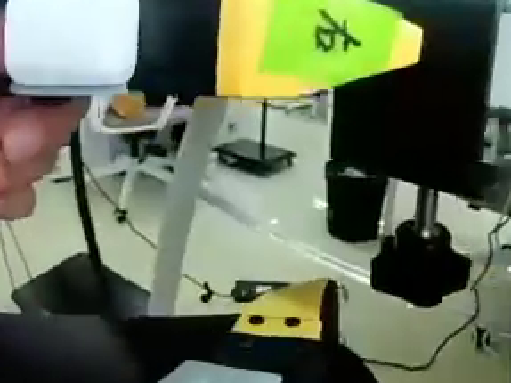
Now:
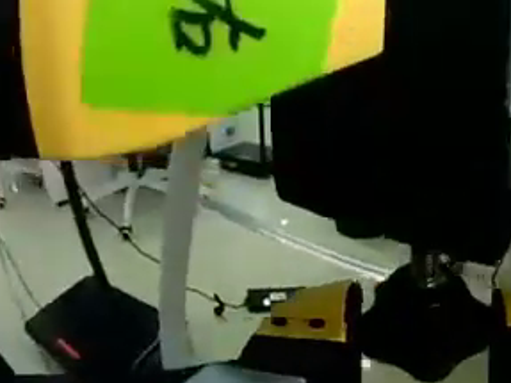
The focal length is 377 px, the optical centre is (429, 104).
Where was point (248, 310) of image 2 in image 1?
[234, 300]
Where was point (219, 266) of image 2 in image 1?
[211, 256]
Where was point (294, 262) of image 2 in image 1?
[282, 259]
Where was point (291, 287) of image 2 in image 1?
[277, 282]
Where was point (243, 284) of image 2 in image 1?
[232, 275]
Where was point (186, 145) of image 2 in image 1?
[199, 133]
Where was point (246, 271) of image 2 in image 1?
[236, 263]
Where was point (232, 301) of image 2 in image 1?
[220, 290]
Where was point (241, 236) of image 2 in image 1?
[237, 227]
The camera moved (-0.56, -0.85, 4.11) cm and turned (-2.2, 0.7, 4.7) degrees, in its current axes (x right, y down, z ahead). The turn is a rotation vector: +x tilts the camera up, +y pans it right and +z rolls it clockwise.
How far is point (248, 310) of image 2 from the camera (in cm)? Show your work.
Match in image 1: (234, 300)
Lens distortion: too large to triangulate
Depth ~ 85.5 cm
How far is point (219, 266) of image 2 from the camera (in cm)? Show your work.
Match in image 1: (211, 256)
Lens distortion: too large to triangulate
Depth ~ 104.1 cm
